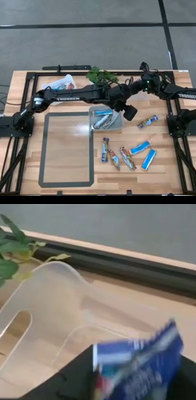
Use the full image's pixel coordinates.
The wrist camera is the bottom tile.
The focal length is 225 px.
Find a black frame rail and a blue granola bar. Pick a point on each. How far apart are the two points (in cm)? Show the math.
Black frame rail: pixel (175, 271), depth ≈ 23.2 cm
Blue granola bar: pixel (137, 372), depth ≈ 7.6 cm
Gap in the image plane ≈ 8.8 cm
Depth gap = 23.2 - 7.6 = 15.6 cm
Straight-line distance = sqrt(gap in the image plane^2 + depth gap^2) = sqrt(8.8^2 + 15.6^2) = 17.9 cm
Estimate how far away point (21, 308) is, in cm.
26.1
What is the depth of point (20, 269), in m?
0.17
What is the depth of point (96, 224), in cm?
148.9
